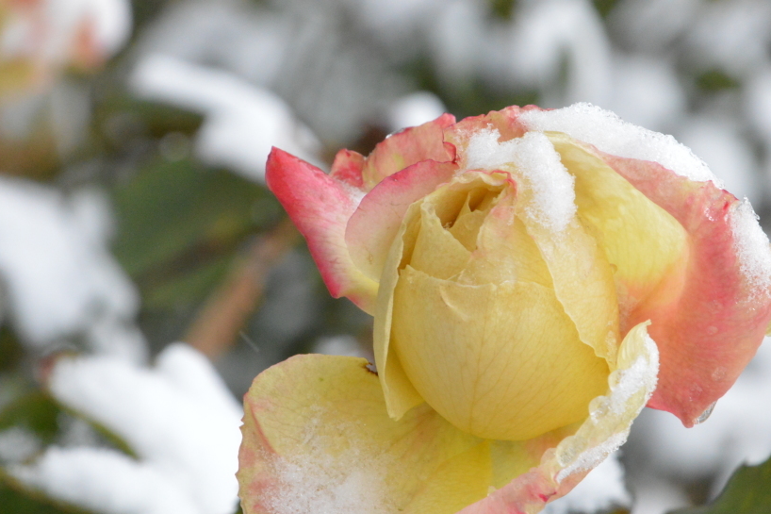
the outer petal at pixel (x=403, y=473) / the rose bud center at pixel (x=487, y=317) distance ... 27 millimetres
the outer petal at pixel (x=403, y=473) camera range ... 178 millimetres
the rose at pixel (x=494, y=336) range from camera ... 166 millimetres
